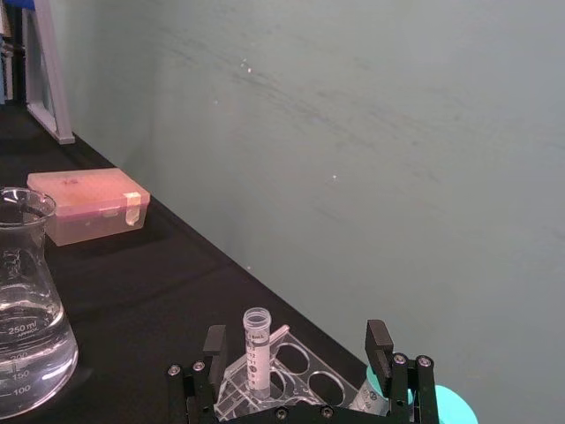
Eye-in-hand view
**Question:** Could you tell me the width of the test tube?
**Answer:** About 1.6 centimetres.

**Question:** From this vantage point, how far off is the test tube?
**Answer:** About 23.5 centimetres.

